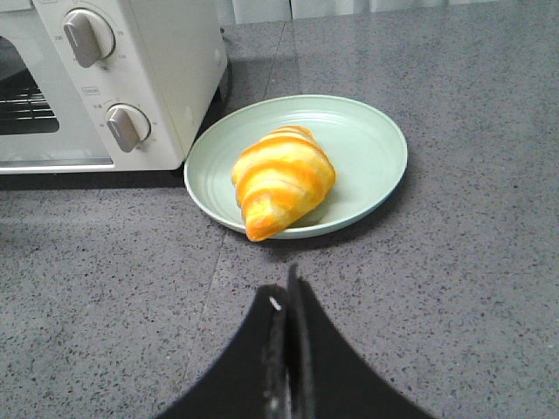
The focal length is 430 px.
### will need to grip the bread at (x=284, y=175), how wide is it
~0.077 meters

